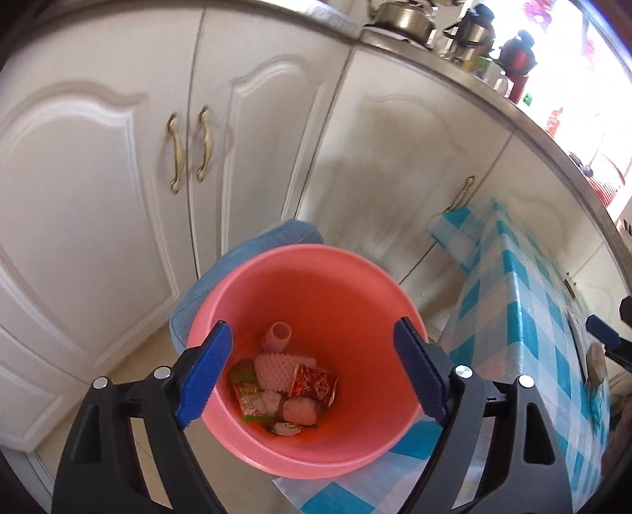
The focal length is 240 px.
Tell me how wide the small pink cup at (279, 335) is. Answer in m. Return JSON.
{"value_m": 0.035}
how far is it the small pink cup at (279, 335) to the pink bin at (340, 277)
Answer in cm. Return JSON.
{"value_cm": 14.2}
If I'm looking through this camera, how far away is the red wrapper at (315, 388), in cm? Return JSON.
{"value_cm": 33.0}
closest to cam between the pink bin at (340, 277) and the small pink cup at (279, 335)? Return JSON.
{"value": "pink bin"}
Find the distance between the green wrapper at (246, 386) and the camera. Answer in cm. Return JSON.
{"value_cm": 30.9}
